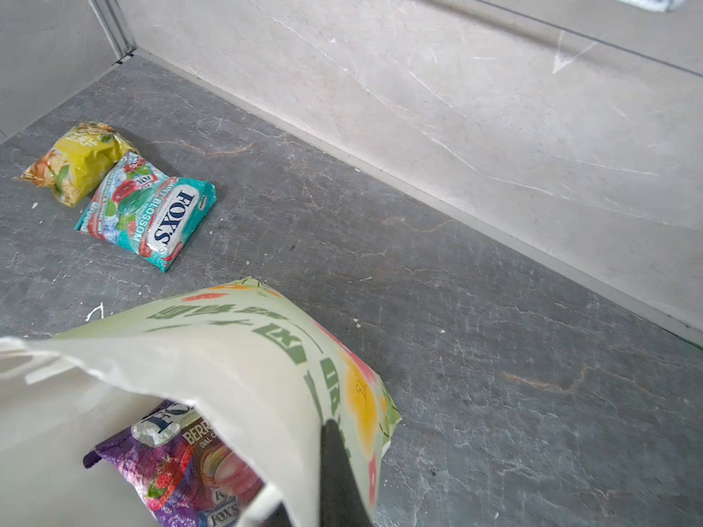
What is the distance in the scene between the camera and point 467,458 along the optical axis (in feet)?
1.06

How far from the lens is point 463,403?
0.35 meters

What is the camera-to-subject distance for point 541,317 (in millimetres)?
403

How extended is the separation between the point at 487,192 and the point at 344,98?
24.0 cm

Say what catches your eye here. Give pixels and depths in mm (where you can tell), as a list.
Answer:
- purple packet [178,466]
- teal packet [151,211]: 364 mm
- yellow packet [77,161]: 363 mm

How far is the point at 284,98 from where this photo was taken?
49.0 centimetres

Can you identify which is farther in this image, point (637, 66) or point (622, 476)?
point (622, 476)

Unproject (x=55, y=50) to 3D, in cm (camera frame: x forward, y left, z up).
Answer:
(50.0, 55.4, 37.2)

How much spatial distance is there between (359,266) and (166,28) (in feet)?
1.78

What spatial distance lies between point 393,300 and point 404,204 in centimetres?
14.6

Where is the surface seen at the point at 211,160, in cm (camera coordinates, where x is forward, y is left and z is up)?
(45.2, 22.4, 15.4)

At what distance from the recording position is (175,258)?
0.38 metres

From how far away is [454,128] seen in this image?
38.9 centimetres

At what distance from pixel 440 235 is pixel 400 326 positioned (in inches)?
5.65

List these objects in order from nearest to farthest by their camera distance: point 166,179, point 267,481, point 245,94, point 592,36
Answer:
point 267,481
point 592,36
point 166,179
point 245,94

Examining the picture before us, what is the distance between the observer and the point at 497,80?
0.33 meters

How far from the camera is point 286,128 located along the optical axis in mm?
497

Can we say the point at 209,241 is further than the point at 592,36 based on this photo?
Yes
